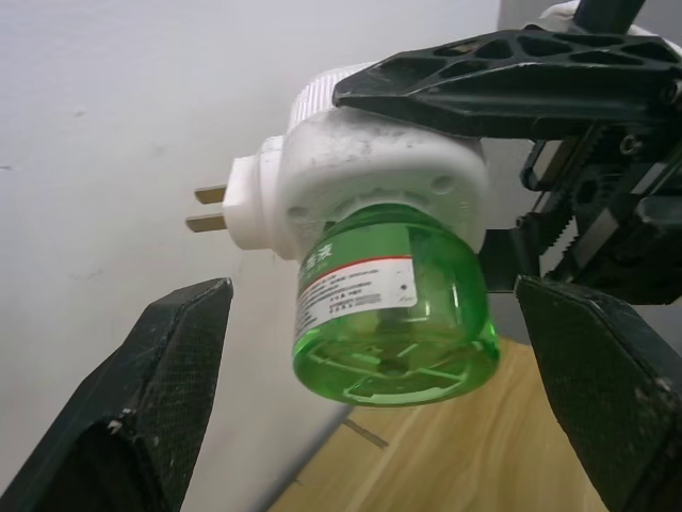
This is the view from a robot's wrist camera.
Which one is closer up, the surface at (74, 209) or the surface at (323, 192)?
the surface at (323, 192)
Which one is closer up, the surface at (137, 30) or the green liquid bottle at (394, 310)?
the green liquid bottle at (394, 310)
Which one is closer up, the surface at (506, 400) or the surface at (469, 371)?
the surface at (469, 371)
